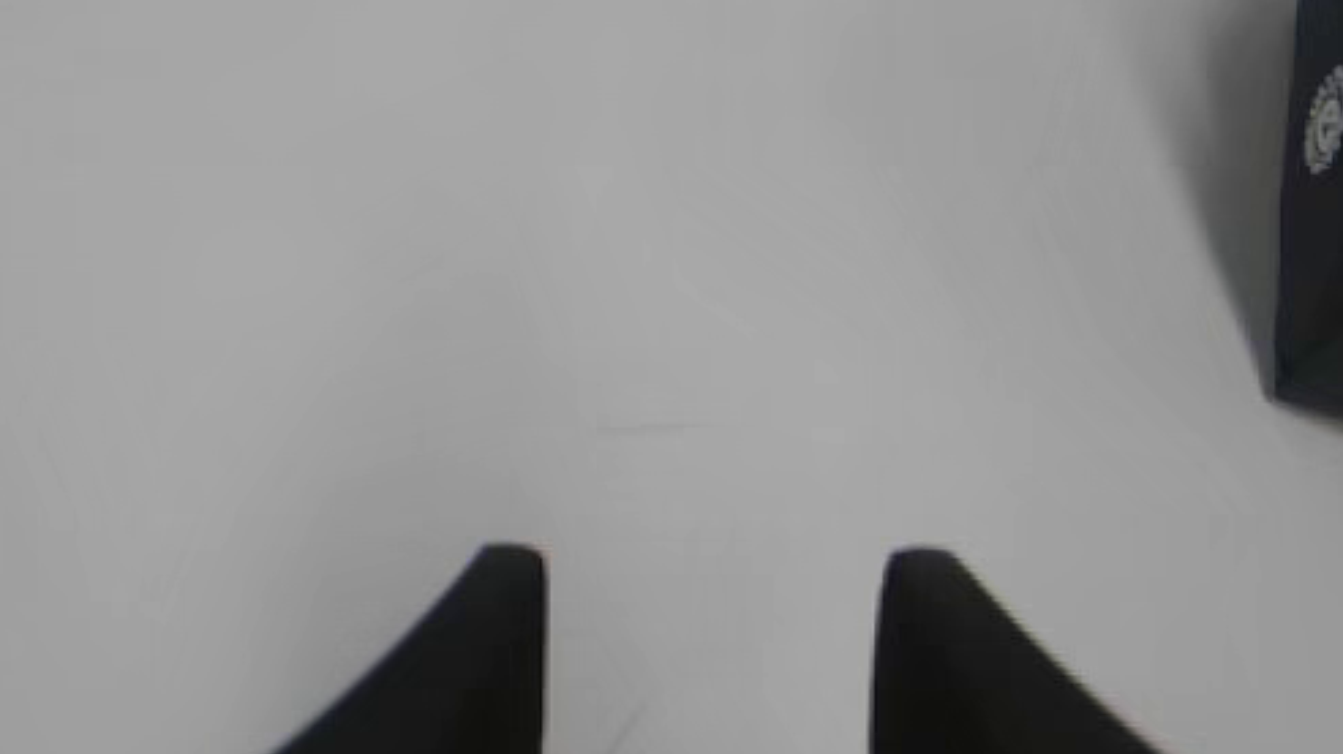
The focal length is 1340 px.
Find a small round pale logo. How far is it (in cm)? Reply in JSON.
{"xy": [1330, 121], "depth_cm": 41.8}
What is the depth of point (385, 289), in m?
0.449
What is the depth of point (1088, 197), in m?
0.478
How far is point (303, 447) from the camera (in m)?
0.407
